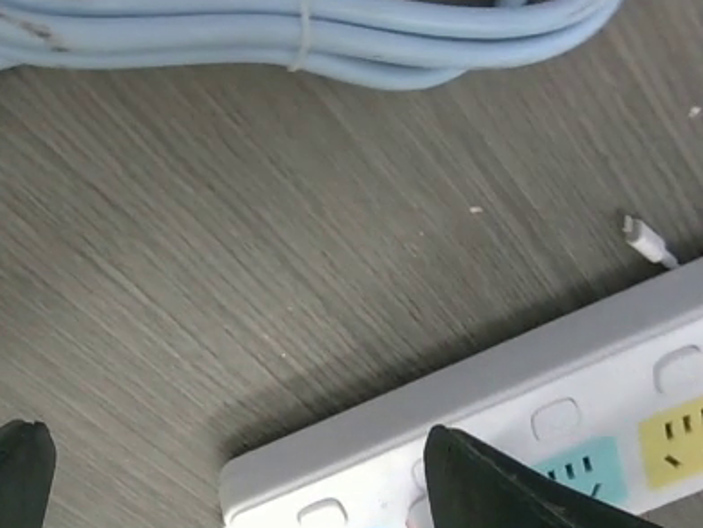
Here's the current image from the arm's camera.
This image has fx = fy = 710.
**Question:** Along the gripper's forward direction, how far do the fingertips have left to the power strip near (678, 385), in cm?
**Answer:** 5.5 cm.

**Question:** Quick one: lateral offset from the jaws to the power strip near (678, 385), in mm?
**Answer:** Right 142 mm.

